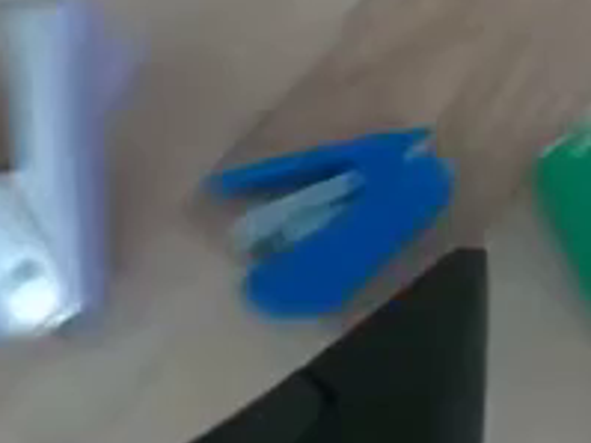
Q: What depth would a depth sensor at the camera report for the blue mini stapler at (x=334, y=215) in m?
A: Somewhere near 0.165 meters.
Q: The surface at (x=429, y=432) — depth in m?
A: It's about 0.076 meters away.
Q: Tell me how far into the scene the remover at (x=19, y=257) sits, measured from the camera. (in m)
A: 0.178 meters or so.
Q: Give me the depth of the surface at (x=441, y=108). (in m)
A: I'd say 0.180 meters.
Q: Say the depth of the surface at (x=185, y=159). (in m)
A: About 0.187 meters.
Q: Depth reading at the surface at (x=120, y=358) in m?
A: Estimated at 0.187 meters.
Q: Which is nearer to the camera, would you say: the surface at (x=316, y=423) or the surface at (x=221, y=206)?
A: Pretty sure it's the surface at (x=316, y=423).
